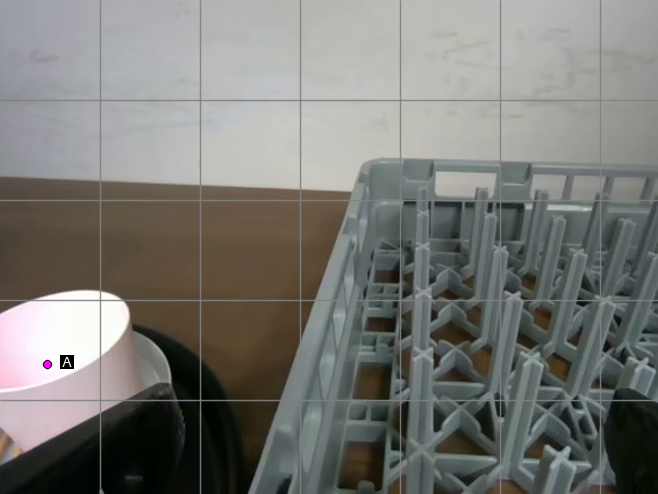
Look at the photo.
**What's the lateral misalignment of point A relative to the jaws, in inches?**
8.0 to the left

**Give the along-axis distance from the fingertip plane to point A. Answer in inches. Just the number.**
5.2

